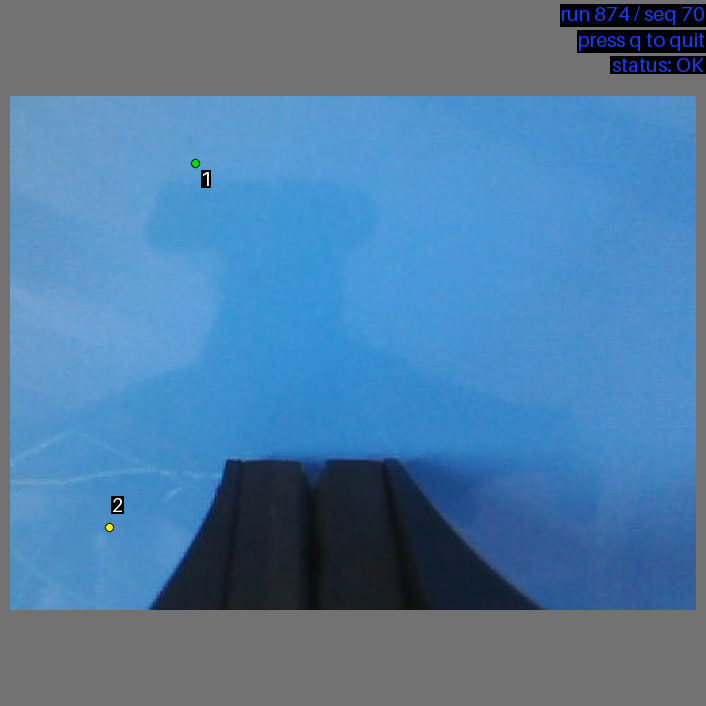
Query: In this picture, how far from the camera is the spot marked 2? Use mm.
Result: 123 mm
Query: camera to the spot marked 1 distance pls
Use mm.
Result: 118 mm
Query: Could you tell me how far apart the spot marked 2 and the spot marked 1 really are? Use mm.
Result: 66 mm
